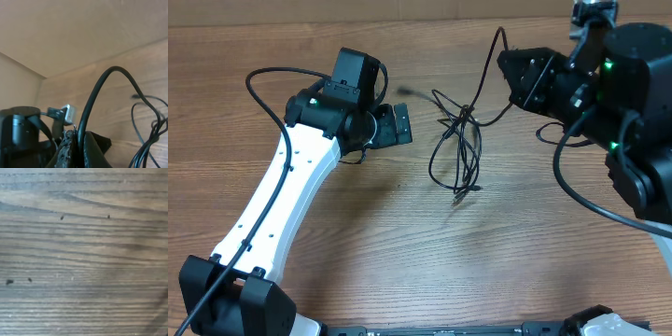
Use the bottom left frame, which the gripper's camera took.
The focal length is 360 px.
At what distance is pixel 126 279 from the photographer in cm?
30.7

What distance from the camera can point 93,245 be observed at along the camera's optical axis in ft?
0.95

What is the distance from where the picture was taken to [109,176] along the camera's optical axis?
0.919 feet

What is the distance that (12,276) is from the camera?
0.895 ft

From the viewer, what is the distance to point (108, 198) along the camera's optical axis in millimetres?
284

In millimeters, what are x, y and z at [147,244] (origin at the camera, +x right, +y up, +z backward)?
(52, 7, -306)

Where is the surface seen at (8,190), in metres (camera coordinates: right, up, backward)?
(-0.056, 0.045, -0.256)

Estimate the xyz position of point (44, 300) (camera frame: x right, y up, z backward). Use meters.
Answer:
(-0.032, -0.038, -0.287)

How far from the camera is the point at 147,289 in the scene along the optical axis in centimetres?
31.7

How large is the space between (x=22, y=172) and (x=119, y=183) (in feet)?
0.26

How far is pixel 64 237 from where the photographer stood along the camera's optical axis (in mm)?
280

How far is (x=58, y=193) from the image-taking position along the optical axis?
0.27 meters

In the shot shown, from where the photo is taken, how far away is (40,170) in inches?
10.25

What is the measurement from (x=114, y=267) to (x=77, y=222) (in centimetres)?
5.1

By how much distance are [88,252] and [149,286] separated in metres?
0.07
